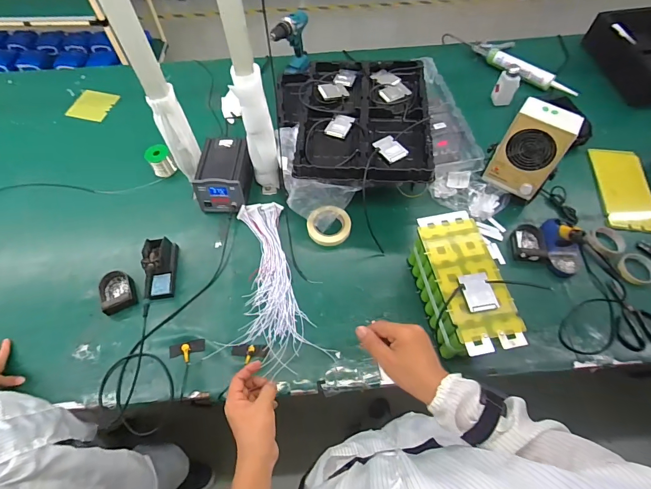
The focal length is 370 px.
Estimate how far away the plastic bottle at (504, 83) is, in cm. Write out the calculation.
Endpoints: (517, 65), (495, 106)
True size ≈ 14.9 cm
Apparent size = √((517 − 495)² + (106 − 65)²) = 47 px
Depth = focal length × true size ÷ apparent size = 370 × 14.9 ÷ 47 = 117.3 cm
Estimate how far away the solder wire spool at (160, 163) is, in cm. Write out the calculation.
Endpoints: (152, 145), (170, 176)
True size ≈ 10.7 cm
Apparent size = √((170 − 152)² + (176 − 145)²) = 36 px
Depth = focal length × true size ÷ apparent size = 370 × 10.7 ÷ 36 = 110.0 cm
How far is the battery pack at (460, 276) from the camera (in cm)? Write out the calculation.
Endpoints: (437, 215), (489, 353)
True size ≈ 34.1 cm
Apparent size = √((489 − 437)² + (353 − 215)²) = 147 px
Depth = focal length × true size ÷ apparent size = 370 × 34.1 ÷ 147 = 85.8 cm
